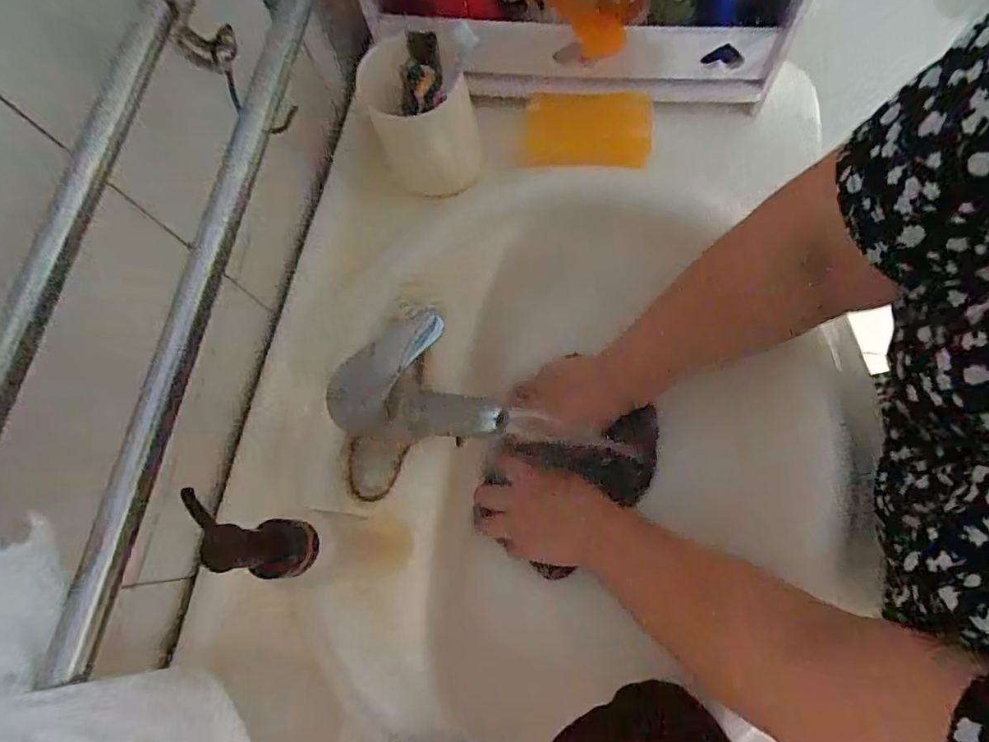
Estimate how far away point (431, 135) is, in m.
0.39
